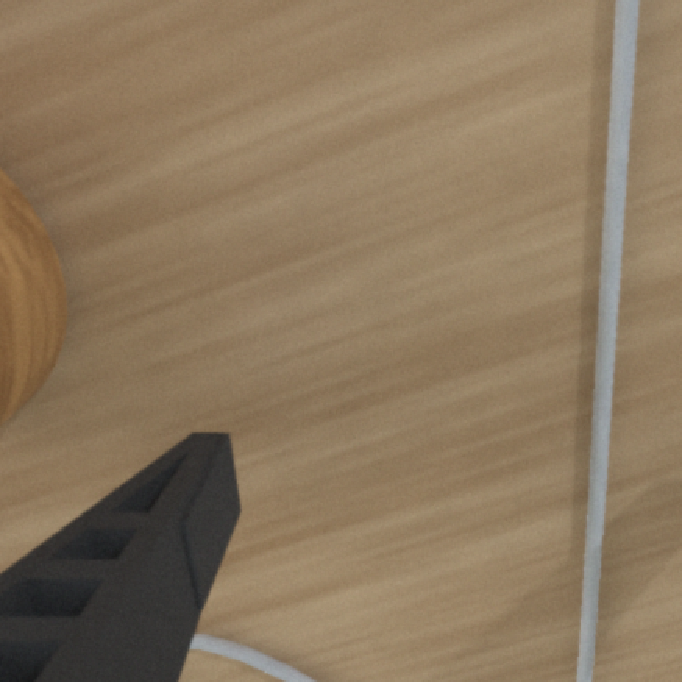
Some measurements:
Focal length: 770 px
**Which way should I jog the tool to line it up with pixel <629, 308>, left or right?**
right

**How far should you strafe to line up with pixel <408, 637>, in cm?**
left: 2

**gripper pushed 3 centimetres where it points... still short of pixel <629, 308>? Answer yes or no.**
no

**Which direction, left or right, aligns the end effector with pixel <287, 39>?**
left

